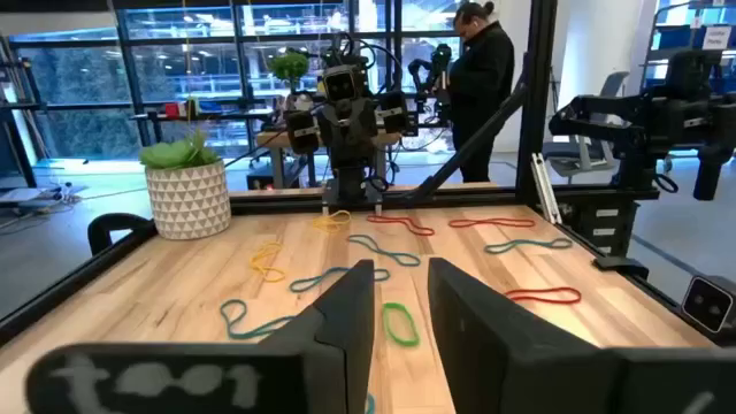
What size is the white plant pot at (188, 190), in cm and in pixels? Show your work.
Actual span: about 12.2 cm
Opposite edges: (186, 169), (192, 239)
Apparent span = sqrt((192 - 186)^2 + (239 - 169)^2) = 70 px
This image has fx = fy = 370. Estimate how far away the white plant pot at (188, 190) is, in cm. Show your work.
Distance = focal length * actual span / apparent span = 370 * 12.2 / 70 = 64.5 cm
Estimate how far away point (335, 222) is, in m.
0.715
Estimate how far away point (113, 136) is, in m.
3.952
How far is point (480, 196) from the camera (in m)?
0.800
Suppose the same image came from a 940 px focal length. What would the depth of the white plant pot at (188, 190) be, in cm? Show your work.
Distance = focal length * actual span / apparent span = 940 * 12.2 / 70 = 163.8 cm
